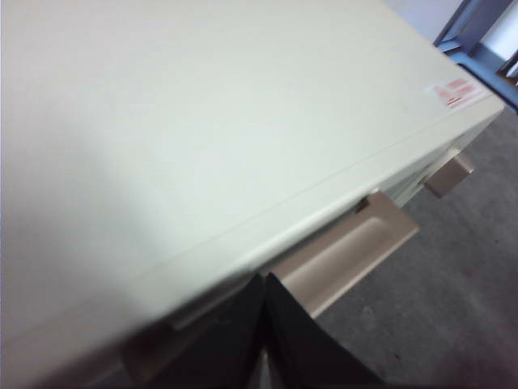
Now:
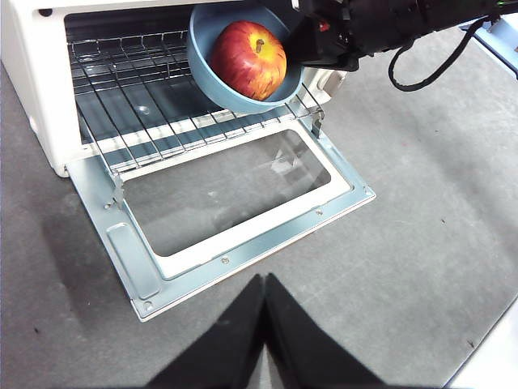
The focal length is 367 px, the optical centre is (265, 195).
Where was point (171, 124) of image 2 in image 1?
hidden
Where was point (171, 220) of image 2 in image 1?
out of view
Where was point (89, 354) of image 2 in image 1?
out of view
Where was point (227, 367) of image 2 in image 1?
on the gripper
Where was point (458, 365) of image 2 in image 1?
out of view
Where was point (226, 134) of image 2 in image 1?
hidden
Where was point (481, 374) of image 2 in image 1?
out of view
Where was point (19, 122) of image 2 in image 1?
out of view
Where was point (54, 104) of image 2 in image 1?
out of view
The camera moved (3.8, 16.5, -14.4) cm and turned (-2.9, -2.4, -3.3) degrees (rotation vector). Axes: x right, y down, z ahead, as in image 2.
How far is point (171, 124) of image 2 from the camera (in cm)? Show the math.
Match in image 1: hidden, so can't triangulate
Estimated depth ≈ 38.0 cm
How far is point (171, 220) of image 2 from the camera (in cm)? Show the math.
Match in image 1: out of view, so can't triangulate
Estimated depth ≈ 39.0 cm
